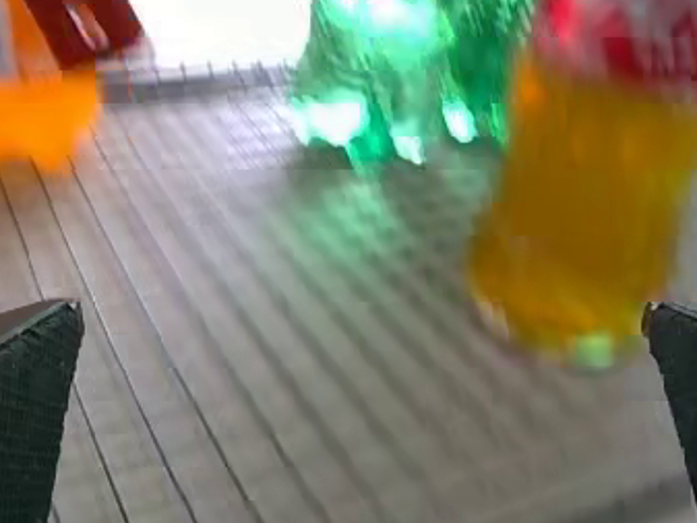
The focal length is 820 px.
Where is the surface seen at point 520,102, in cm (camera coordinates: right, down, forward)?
(4.4, -4.1, 21.3)

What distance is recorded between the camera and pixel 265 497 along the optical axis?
17.2cm

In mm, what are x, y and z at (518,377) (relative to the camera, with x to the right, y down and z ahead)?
(44, 30, 218)

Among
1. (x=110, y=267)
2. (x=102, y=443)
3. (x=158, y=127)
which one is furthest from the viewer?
(x=158, y=127)

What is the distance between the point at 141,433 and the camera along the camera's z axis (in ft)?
0.601

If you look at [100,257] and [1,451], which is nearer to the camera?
[1,451]

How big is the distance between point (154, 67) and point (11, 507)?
0.320m

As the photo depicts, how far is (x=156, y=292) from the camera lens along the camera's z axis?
0.757 feet

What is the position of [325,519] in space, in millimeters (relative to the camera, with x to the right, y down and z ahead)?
(-5, 53, 169)

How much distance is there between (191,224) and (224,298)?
0.143 ft

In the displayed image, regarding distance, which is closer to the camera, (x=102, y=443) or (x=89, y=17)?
(x=102, y=443)

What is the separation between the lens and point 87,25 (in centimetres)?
24.6

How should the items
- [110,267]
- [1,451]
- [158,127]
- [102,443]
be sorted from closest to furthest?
[1,451], [102,443], [110,267], [158,127]

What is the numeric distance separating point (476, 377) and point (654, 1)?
0.326ft

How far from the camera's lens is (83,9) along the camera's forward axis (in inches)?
9.58

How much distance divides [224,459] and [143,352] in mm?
43

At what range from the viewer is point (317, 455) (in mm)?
184

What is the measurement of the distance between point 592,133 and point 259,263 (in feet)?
0.342

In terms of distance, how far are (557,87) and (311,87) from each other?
13.9cm

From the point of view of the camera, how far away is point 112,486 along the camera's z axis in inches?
6.65

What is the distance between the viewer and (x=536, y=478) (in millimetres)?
187

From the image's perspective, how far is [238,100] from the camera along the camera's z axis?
0.356 metres

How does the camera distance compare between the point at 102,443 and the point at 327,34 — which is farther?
the point at 327,34
